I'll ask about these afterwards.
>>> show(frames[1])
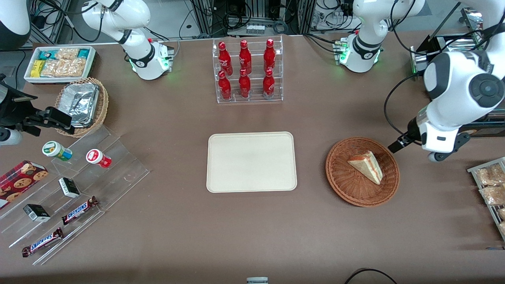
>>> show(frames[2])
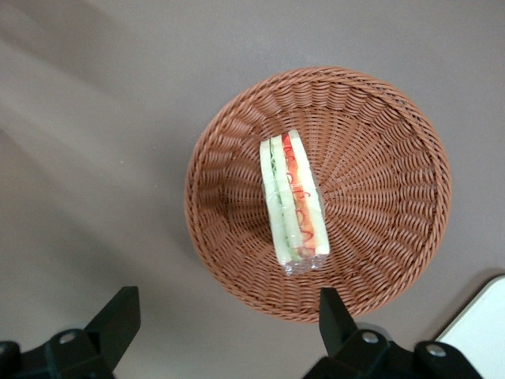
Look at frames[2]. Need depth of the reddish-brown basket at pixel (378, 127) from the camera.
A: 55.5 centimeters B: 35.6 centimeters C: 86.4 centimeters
B
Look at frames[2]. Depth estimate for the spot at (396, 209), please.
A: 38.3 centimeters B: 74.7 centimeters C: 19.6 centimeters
A
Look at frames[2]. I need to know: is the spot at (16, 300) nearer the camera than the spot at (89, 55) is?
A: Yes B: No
B
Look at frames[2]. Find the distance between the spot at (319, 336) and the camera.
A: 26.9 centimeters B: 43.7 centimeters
B
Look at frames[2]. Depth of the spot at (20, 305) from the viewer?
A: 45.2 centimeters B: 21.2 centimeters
A
